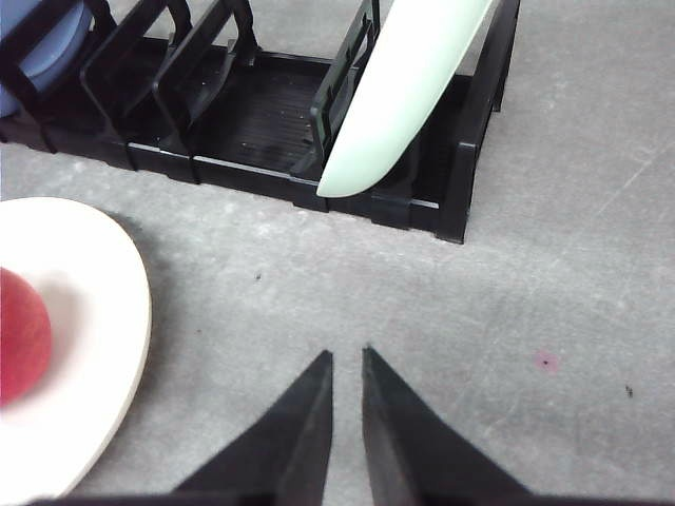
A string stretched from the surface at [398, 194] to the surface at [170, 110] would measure 13.6 cm.
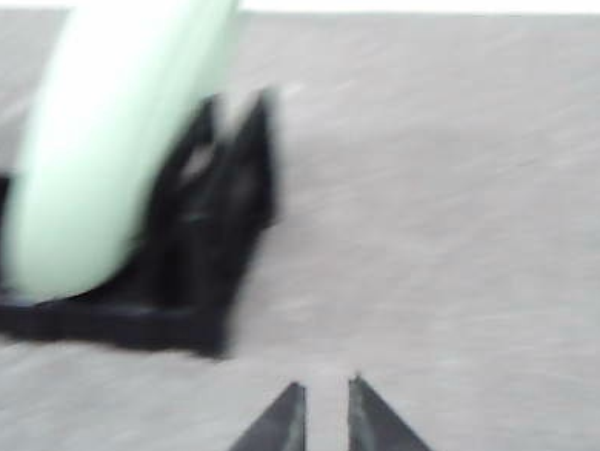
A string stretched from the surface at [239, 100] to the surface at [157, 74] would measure 29.7 cm.
